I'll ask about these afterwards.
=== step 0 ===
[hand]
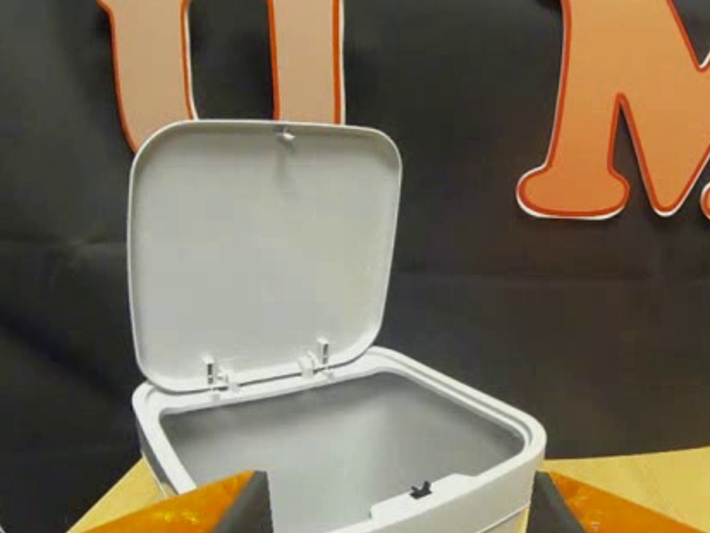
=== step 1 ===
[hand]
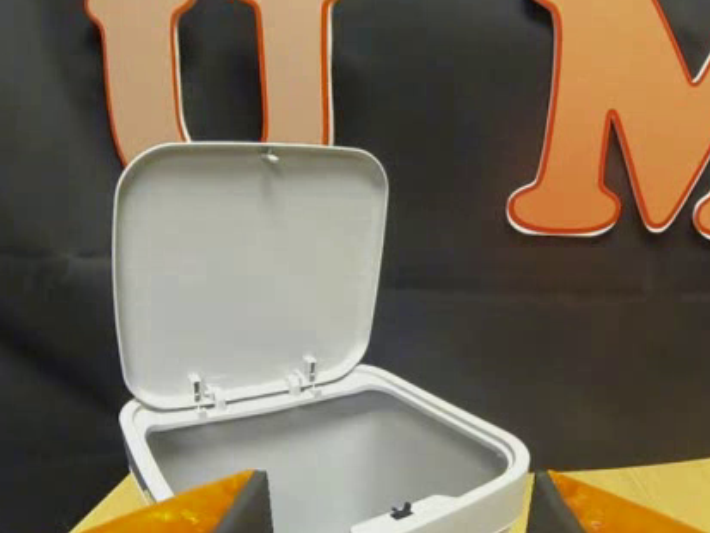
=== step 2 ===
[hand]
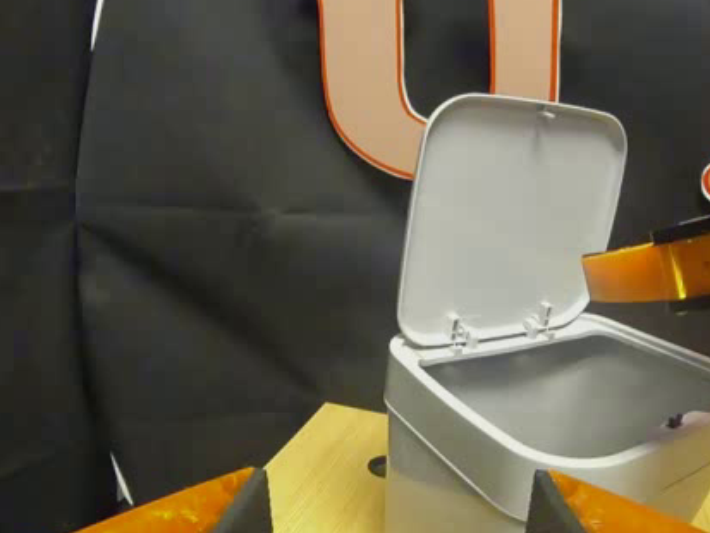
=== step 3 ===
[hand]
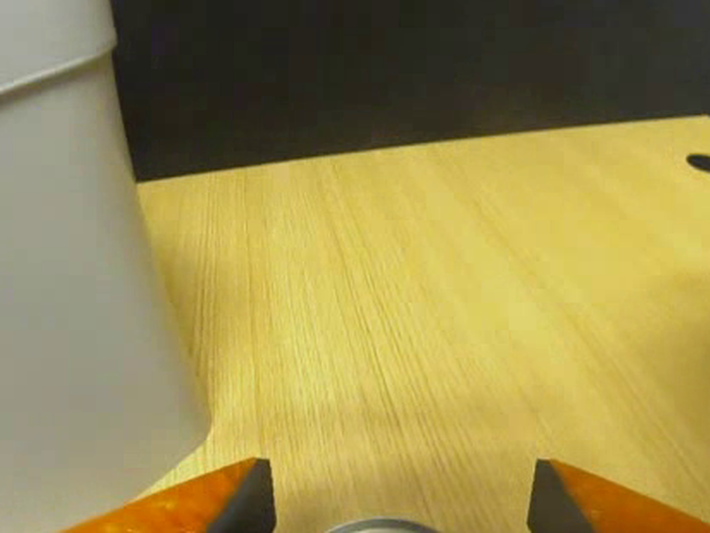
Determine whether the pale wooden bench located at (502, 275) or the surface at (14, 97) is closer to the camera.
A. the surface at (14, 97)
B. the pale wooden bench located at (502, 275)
A

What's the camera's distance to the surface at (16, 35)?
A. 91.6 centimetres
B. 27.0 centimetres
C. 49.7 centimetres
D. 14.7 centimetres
D

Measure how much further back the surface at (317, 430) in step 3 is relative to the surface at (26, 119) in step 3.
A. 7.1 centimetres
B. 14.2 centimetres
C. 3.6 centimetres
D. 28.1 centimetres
B

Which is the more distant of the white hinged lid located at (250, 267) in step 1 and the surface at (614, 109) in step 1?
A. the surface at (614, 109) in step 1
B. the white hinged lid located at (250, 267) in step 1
A

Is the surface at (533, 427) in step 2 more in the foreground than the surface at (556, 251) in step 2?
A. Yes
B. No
B

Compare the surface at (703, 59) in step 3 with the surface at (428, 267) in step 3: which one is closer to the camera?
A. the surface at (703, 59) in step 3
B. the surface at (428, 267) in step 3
B

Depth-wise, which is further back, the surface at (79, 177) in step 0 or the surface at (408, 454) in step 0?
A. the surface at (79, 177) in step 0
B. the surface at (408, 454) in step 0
A

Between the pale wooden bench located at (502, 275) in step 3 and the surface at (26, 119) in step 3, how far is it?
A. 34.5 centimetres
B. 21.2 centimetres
A

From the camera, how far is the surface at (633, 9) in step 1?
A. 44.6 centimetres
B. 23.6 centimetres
A

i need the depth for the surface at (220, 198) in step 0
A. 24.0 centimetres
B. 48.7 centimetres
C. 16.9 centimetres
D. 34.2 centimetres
D

